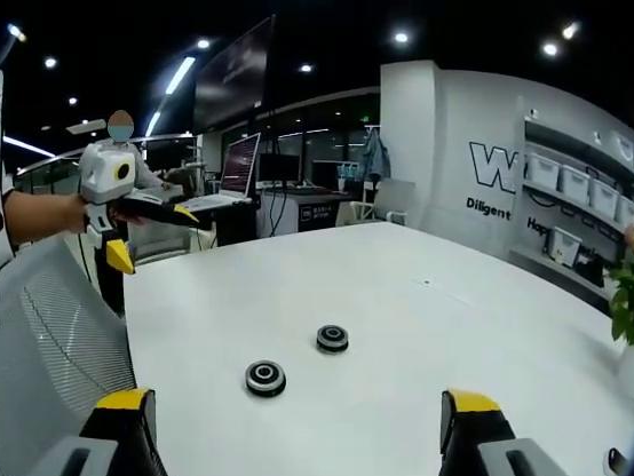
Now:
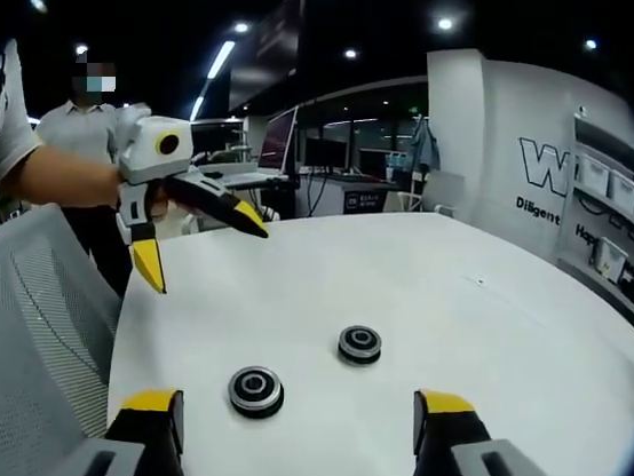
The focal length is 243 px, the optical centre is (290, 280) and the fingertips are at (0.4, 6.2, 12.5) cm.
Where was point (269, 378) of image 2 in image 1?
[274, 368]
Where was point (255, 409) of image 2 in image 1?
[267, 390]
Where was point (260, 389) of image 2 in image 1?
[269, 376]
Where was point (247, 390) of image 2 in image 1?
[260, 376]
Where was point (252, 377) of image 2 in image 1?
[262, 367]
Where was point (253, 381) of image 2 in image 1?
[264, 370]
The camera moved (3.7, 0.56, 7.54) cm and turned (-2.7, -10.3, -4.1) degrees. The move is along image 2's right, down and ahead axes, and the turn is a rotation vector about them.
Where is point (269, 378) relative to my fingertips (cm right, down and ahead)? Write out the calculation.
Same point in image 1: (274, 368)
Lens distortion: small
Without the rotation = (274, 368) rotated by (2.7, 10.3, 4.1) degrees = (312, 356)
Shift in x = 312 - 269 = 43 px
Pixels from centre = 312 - 290 = 22 px
Depth = (focal length * move right - pixels from centre * move ahead) / shift = (243 * 3.7 - 22 * 7.54) / 43 = (899.1 - 165.88) / 43 = 733.22 / 43 = 17.1 cm
Right of the camera: about -1.6 cm
Down from the camera: about 7.3 cm
Offset = (right, down, depth) - fingertips = (-1.6, 7.3, 17.1) - (0.4, 6.2, 12.5) = (-2.0, 1.1, 4.6) cm
Between the fingers? no
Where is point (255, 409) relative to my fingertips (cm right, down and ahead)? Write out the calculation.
Same point in image 1: (267, 390)
Lens distortion: noticeable, but triangulation still works here
Without the rotation = (267, 390) rotated by (2.7, 10.3, 4.1) degrees = (304, 376)
Shift in x = 304 - 255 = 49 px
Pixels from centre = 304 - 290 = 14 px
Depth = (focal length * move right - pixels from centre * move ahead) / shift = (243 * 3.7 - 14 * 7.54) / 49 = (899.1 - 105.56) / 49 = 793.54 / 49 = 16.2 cm
Right of the camera: about -2.6 cm
Down from the camera: about 9.6 cm
Offset = (right, down, depth) - fingertips = (-2.6, 9.6, 16.2) - (0.4, 6.2, 12.5) = (-3.0, 3.4, 3.7) cm
Between the fingers? no
